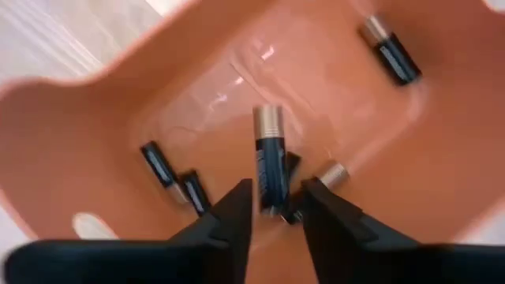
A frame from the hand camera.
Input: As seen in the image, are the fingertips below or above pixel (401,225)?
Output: Above.
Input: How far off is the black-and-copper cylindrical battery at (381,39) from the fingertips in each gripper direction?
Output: Right: 2.6 inches, up: 2.4 inches, forward: 2.7 inches.
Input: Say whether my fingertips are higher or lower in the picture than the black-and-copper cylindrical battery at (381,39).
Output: Lower.
